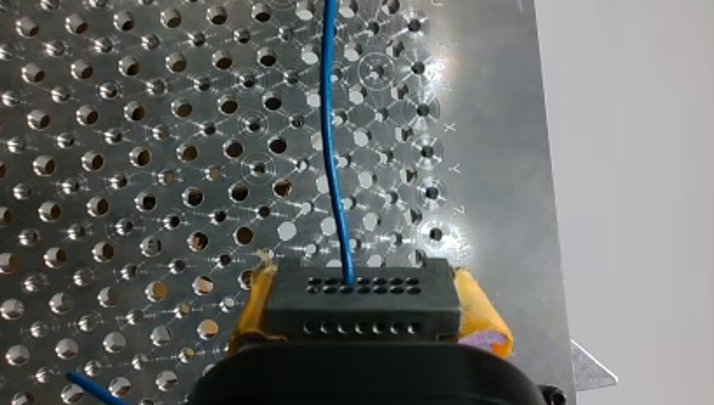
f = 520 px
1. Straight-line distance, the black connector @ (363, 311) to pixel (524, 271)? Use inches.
6.9 in
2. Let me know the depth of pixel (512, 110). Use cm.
25.9 cm
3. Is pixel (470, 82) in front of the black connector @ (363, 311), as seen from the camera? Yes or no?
no
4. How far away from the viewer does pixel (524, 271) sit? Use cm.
25.7 cm
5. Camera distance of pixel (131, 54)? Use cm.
23.5 cm
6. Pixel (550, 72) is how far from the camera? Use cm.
26.9 cm
